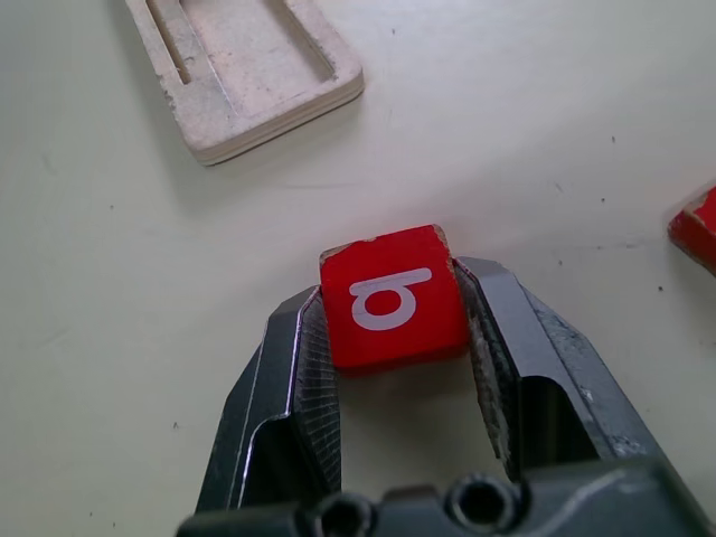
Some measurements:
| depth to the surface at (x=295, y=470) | 6.7 cm |
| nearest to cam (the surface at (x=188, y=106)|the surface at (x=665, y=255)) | The surface at (x=665, y=255) |
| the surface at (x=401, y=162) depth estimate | 12.7 cm |
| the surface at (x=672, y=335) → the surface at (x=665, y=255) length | 2.0 cm |
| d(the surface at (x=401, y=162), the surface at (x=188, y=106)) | 6.6 cm |
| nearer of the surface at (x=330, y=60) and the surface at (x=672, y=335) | The surface at (x=672, y=335) |
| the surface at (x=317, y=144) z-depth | 13.3 cm |
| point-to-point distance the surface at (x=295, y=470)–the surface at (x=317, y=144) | 9.5 cm |
